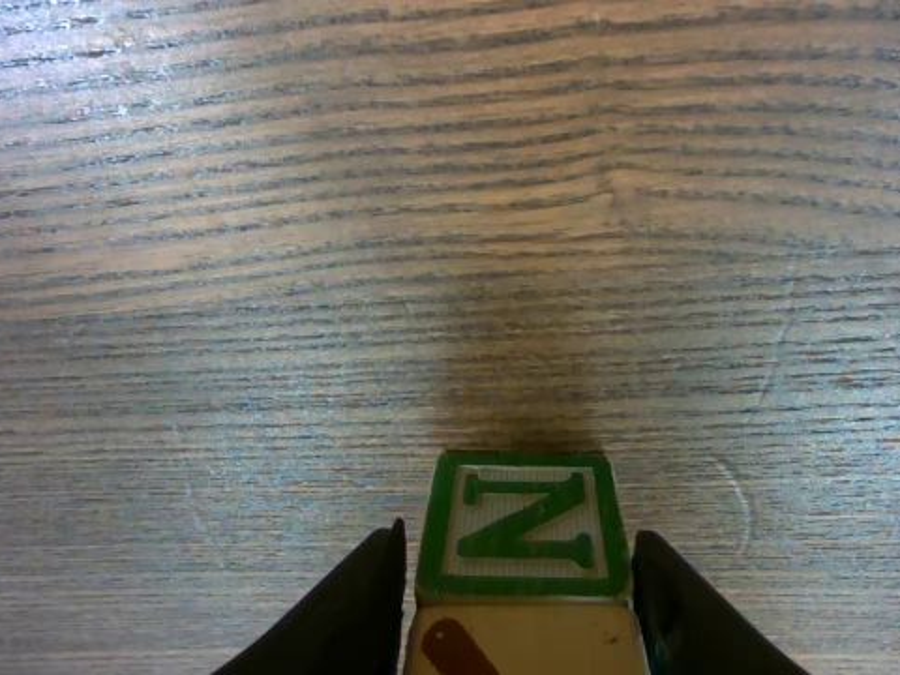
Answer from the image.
Move the end effector until it points at the green-marked cube at (525, 540) — how far in each direction, sideways and vertical? Give it in inches. Format: JSON Count right and down as positive. Answer: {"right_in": 0.1, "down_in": -0.4}
